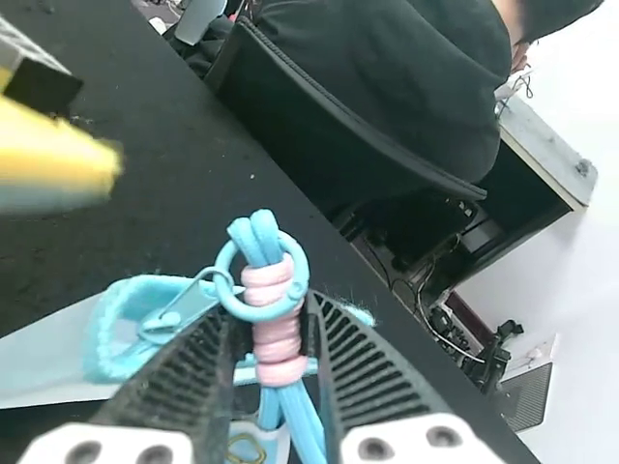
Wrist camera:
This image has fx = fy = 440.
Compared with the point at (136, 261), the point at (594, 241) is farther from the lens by 1421 millimeters.
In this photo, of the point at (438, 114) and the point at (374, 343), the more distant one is the point at (438, 114).
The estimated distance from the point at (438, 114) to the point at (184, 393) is 614 millimeters.
